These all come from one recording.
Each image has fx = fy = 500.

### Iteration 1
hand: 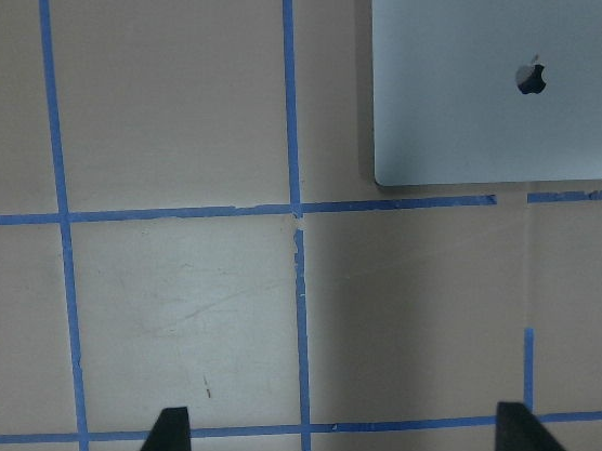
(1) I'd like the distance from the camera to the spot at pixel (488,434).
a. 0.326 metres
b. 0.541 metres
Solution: b.
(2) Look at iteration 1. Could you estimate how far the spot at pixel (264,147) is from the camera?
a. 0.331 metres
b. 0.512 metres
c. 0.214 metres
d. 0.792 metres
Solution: b.

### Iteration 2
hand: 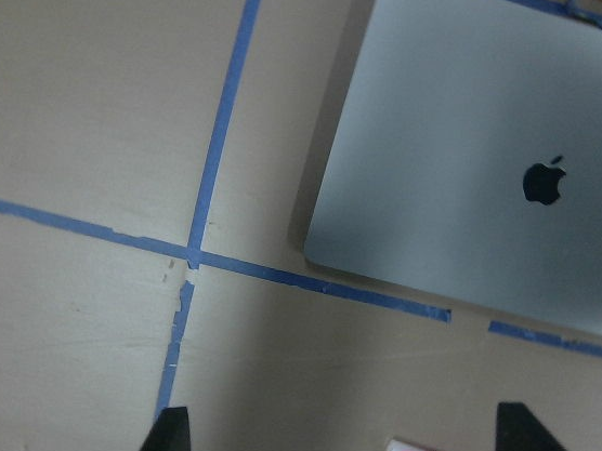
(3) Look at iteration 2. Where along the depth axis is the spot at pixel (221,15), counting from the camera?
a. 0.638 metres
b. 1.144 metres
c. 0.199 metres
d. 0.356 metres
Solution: d.
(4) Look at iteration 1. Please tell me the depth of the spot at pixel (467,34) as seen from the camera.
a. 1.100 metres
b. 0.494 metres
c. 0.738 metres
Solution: b.
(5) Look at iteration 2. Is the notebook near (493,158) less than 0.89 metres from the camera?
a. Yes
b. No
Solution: a.
